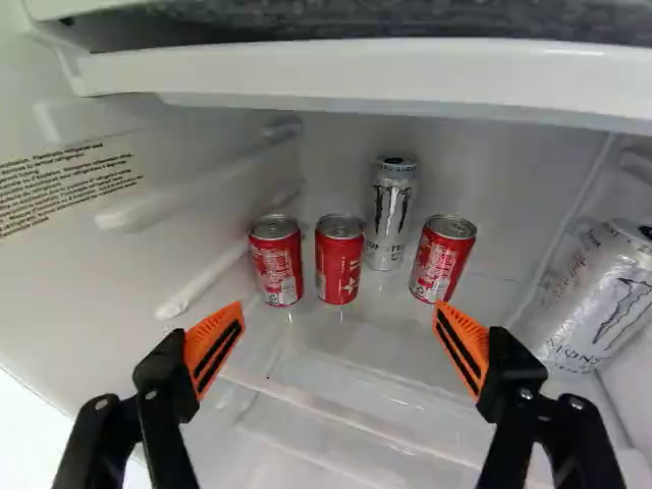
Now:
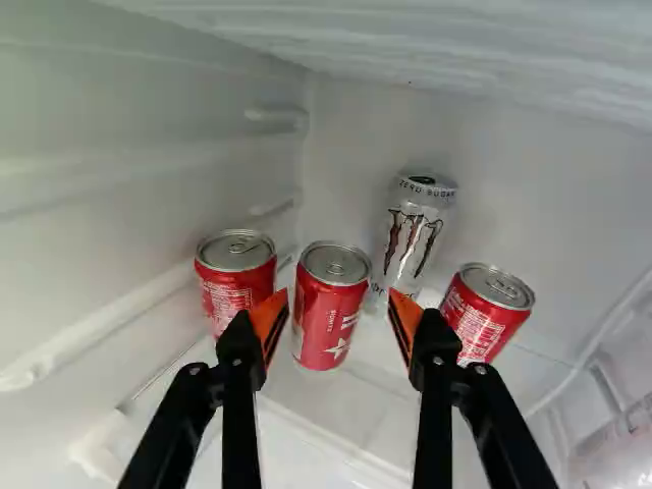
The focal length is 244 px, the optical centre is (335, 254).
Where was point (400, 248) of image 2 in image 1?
[385, 212]
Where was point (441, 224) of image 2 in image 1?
[411, 190]
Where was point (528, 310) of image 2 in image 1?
[472, 238]
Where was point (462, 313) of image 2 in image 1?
[430, 249]
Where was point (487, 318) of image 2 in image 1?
[446, 248]
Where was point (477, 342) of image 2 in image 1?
[442, 267]
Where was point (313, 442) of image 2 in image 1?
[342, 371]
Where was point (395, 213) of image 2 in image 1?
[377, 187]
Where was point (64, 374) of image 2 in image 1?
[188, 312]
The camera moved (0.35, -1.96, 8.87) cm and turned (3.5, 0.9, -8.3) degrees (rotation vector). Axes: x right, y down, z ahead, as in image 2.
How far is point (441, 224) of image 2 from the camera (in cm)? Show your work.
Same point in image 1: (411, 190)
Lens distortion: small
Corrected for the turn = (411, 190) rotated by (-3.5, -0.9, 8.3) degrees = (413, 217)
Disparity in x = 413 - 441 = -28 px
Pixels from centre = 413 - 335 = 78 px
Depth = (focal length * move right - pixels from centre * move ahead) / disparity = (244 * 0.35 - 78 * 8.87) / (-28) = (85.4 - 691.86) / (-28) = -606.46 / (-28) = 21.7 cm
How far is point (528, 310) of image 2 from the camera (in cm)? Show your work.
Same point in image 1: (472, 238)
Lens distortion: small
Corrected for the turn = (472, 238) rotated by (-3.5, -0.9, 8.3) degrees = (467, 272)
Disparity in x = 467 - 528 = -61 px
Pixels from centre = 467 - 335 = 132 px
Depth = (focal length * move right - pixels from centre * move ahead) / disparity = (244 * 0.35 - 132 * 8.87) / (-61) = (85.4 - 1170.84) / (-61) = -1085.44 / (-61) = 17.8 cm
